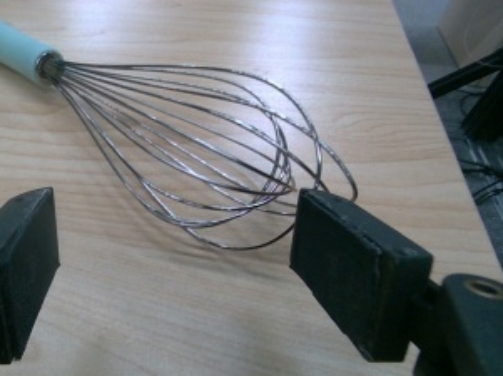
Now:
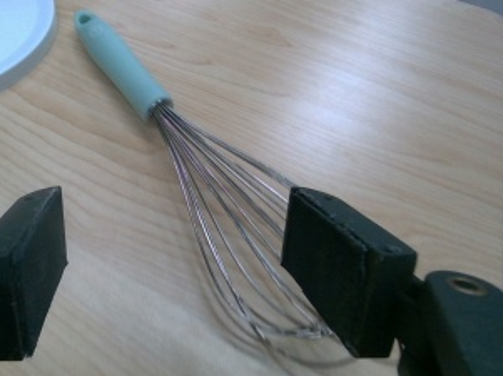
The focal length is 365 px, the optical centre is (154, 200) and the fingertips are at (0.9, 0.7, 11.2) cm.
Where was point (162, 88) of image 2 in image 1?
[45, 45]
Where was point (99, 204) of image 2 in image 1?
out of view
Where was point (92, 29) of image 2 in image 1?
out of view
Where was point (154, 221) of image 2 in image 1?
[63, 168]
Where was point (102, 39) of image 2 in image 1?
out of view
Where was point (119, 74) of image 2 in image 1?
[2, 48]
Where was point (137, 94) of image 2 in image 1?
[22, 57]
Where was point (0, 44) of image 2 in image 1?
out of view
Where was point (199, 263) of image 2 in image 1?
[122, 193]
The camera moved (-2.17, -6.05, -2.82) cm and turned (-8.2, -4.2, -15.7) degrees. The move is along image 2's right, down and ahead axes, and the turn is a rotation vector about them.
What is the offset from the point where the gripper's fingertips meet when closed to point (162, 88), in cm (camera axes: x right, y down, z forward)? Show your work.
In image 1: (45, 45)
Lens distortion: small
Corrected for the turn = (45, 45) rotated by (8.2, 4.2, 15.7) degrees = (122, -40)
Disparity in y = -40 − 88 = -128 px
Pixels from centre = -40 − 200 = -240 px
Depth = (focal length × move down − pixels from centre × move ahead) ÷ disparity = (365 × (-6.05) − (-240) × (-2.82)) ÷ (-128) = (-2208.25 − 676.8) ÷ (-128) = -2885.05 ÷ (-128) = 22.5 cm
Right of the camera = (x − centre x) × depth ÷ focal length = (162 − 154) × 22.5 ÷ 365 = 0.5 cm
Down from the camera = (y − centre y) × depth ÷ focal length = (88 − 200) × 22.5 ÷ 365 = -6.9 cm
Offset = (right, down, depth) − fingertips = (0.5, -6.9, 22.5) − (0.9, 0.7, 11.2) = (-0.4, -7.6, 11.3) cm
If I closed now, would that point be between the fingertips? no
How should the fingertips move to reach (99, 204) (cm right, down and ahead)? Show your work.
In image 1: out of view, so can't triangulate
Depth by eye ≈ 20.3 cm
Right of the camera = (x − centre x) × depth ÷ focal length = (99 − 154) × 20.3 ÷ 365 = -3.1 cm
Down from the camera = (y − centre y) × depth ÷ focal length = (204 − 200) × 20.3 ÷ 365 = 0.2 cm
Offset = (right, down, depth) − fingertips = (-3.1, 0.2, 20.3) − (0.9, 0.7, 11.2) = (-4.0, -0.5, 9.1) cm
If I closed now, would that point be between the fingertips? no
